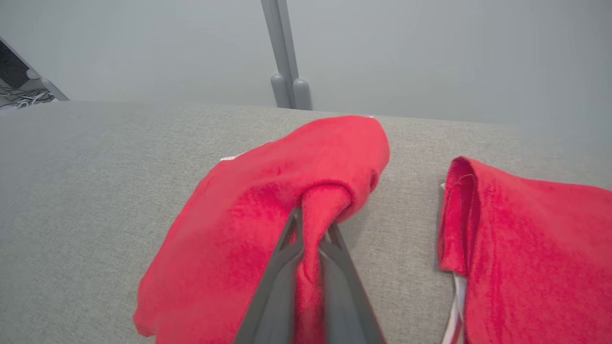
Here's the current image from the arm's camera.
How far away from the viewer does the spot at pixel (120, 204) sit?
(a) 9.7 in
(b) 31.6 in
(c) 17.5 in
(a)
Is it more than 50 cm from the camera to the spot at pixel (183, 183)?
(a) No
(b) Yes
(a)
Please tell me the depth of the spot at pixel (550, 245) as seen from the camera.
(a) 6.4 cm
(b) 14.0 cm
(b)
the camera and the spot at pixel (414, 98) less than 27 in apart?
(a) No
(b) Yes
(b)
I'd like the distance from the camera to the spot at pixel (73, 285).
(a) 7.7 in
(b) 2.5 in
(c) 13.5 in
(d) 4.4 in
(a)
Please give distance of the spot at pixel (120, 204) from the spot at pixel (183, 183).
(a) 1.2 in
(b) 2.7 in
(b)
